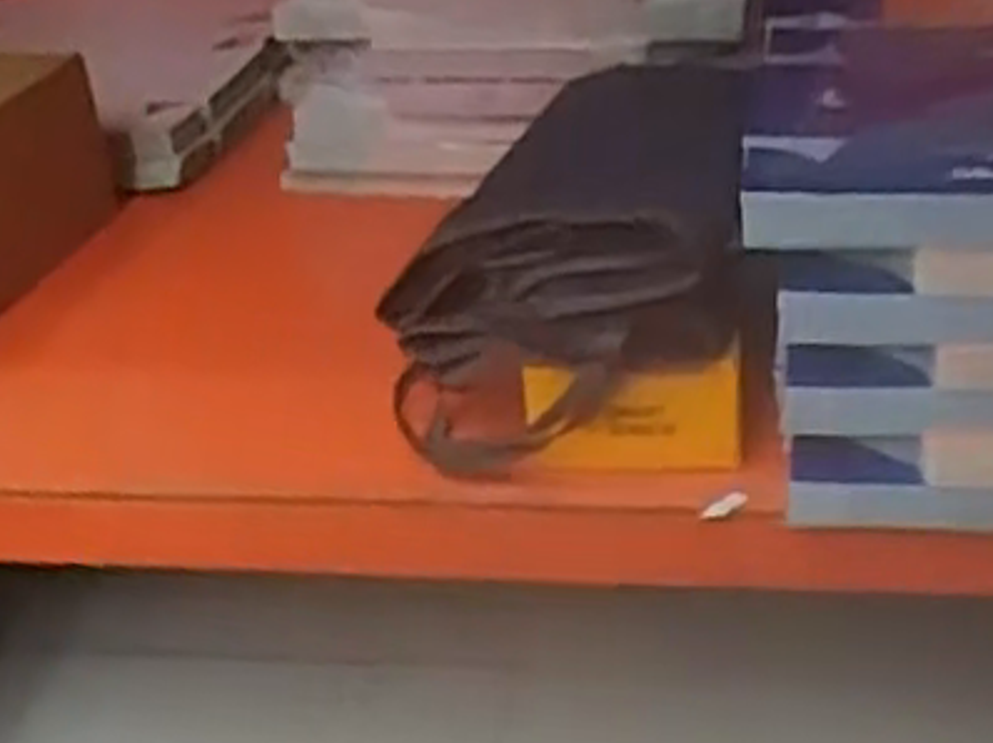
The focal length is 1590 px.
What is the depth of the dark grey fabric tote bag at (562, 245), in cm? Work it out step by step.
Endpoints: (562, 89), (559, 443)
True size ≈ 17.2 cm
Size in pixels = √((562 - 559)² + (443 - 89)²) = 354 px
Depth = focal length × true size / size in pixels = 1590 × 17.2 / 354 = 77.3 cm
